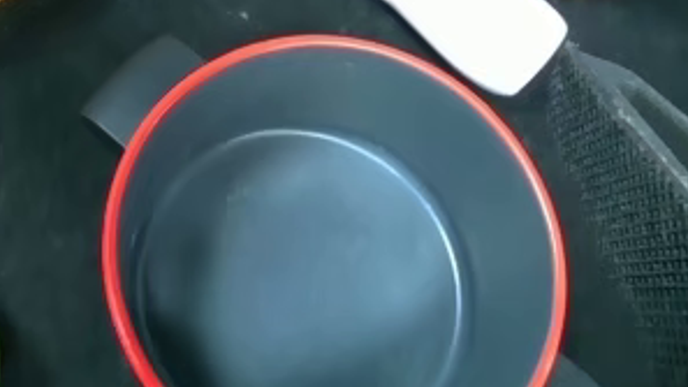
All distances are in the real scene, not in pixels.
- Please estimate how far the point at (638, 103) lies from the point at (684, 334). Round it. Write numbers in words.
- Three centimetres.
- Please estimate how far the point at (577, 351) lies from the point at (160, 19). Round it. Write numbers in words.
- Twenty-two centimetres.
- Please estimate how far the point at (281, 256) lies from the point at (459, 63). Round it. Write numbers in words.
- Eleven centimetres.
- I'd like the distance from the camera to the point at (577, 351). Round it. Write numbers in words.
- Thirty-two centimetres.
- Check whether the distance from the camera to the point at (684, 334) exceeds 6 centimetres. (yes/no)
- Yes.
- So how far away from us is the point at (281, 256) in this picture? Round it. Write numbers in words.
- Thirty centimetres.
- What's nearer the camera in this picture, the point at (638, 103) or the point at (459, 63)?
- The point at (638, 103).
- At what distance from the camera does the point at (274, 351) appear? Round it. Write numbers in words.
- Twenty-nine centimetres.
